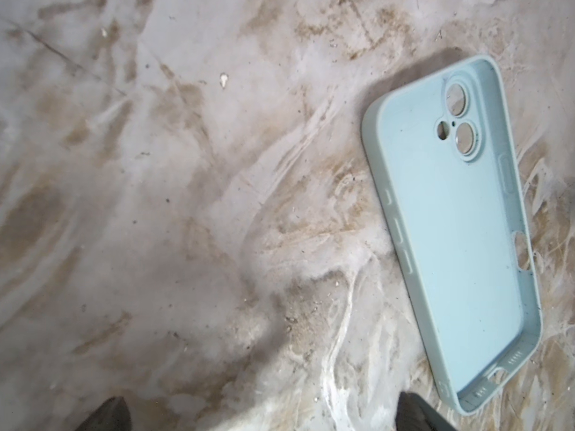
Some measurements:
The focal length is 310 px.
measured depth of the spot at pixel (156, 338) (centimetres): 9.9
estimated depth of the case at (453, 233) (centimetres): 16.0
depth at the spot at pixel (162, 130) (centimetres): 9.9
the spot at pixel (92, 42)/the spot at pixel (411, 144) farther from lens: spot at pixel (411, 144)
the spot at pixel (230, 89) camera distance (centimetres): 10.9
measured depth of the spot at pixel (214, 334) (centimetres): 10.7
